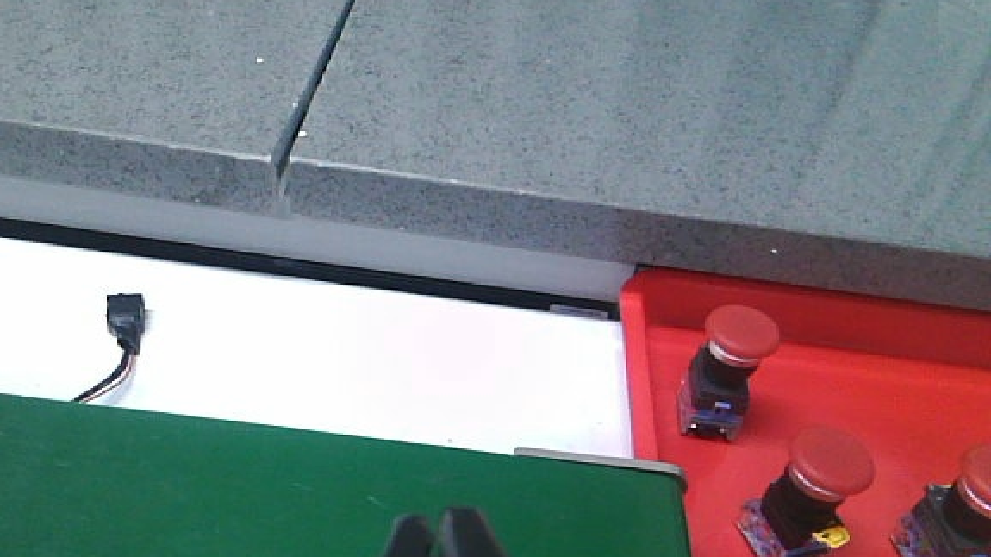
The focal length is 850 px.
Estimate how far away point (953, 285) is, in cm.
49.4
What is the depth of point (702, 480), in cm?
46.5
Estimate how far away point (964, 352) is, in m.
0.536
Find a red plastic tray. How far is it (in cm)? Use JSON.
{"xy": [885, 371], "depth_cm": 53.9}
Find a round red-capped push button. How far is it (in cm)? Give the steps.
Position in the image: (831, 469)
Edges: (790, 463), (872, 463)
Size in the image = 872 - 790 = 82 px
True size ~ 3.6 cm
Depth = focal length * true size / size in the image = 850 * 3.6 / 82 = 37.3 cm
